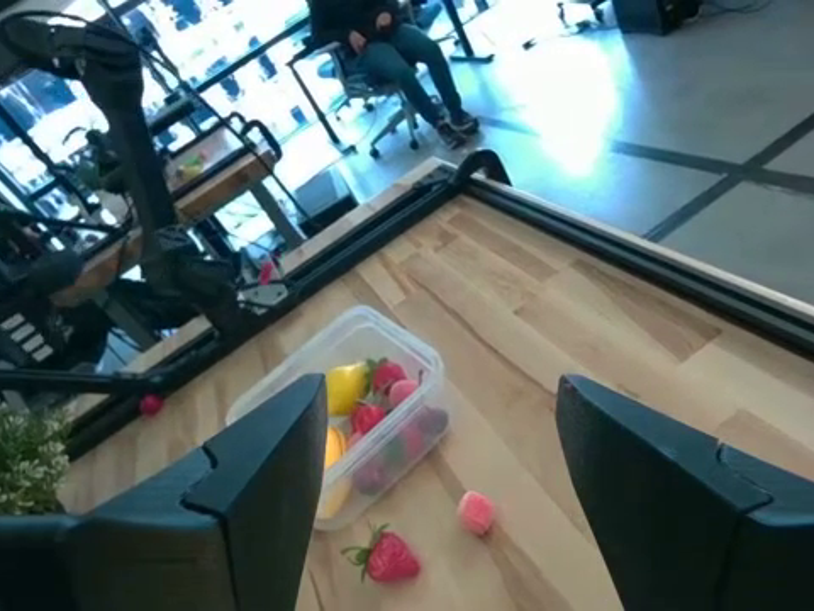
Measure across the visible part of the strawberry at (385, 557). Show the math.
Real span ≈ 3.7 cm
Opposite edges: (361, 576), (405, 543)
Span in the image = √((405 − 361)² + (576 − 543)²) = 55 px
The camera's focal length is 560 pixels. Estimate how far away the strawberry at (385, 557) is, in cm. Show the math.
Distance = focal length × real span / span in the image = 560 × 3.7 / 55 = 37.7 cm
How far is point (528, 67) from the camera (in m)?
3.591
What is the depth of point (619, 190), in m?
2.083
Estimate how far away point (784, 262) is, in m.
1.475
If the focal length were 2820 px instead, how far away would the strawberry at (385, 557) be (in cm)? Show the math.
Distance = focal length × real span / span in the image = 2820 × 3.7 / 55 = 189.7 cm
